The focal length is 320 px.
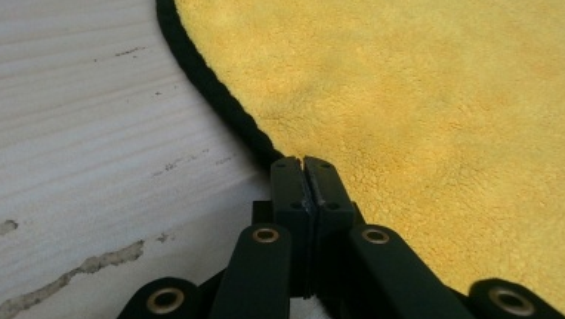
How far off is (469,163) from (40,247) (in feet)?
0.54

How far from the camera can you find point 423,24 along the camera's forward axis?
0.19 metres

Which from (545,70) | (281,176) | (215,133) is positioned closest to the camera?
(281,176)

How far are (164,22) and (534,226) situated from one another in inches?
7.19

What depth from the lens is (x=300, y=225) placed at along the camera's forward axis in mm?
77

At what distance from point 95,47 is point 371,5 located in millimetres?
150

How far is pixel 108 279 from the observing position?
9.1 centimetres

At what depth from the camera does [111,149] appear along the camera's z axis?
0.11 metres

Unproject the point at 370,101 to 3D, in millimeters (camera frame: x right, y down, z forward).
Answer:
(40, -27, 149)

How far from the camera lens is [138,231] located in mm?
99

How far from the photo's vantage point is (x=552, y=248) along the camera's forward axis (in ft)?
0.42

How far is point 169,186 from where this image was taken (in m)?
0.11

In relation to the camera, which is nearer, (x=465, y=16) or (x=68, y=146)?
(x=68, y=146)

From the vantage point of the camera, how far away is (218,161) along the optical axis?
0.12 metres

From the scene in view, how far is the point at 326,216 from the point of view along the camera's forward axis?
7.6cm

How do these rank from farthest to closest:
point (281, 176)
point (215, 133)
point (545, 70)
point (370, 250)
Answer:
point (545, 70)
point (215, 133)
point (281, 176)
point (370, 250)

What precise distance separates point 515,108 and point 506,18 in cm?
8.1

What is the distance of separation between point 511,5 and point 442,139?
0.475 feet

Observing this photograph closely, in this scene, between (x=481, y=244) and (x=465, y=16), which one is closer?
(x=481, y=244)

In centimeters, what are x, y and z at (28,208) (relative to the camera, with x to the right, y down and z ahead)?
(-7.8, 1.5, 9.6)

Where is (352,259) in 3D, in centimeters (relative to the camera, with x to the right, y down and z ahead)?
(1.5, 2.1, 6.9)

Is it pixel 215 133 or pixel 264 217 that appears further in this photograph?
pixel 215 133

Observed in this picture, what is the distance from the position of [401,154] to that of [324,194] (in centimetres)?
6.8
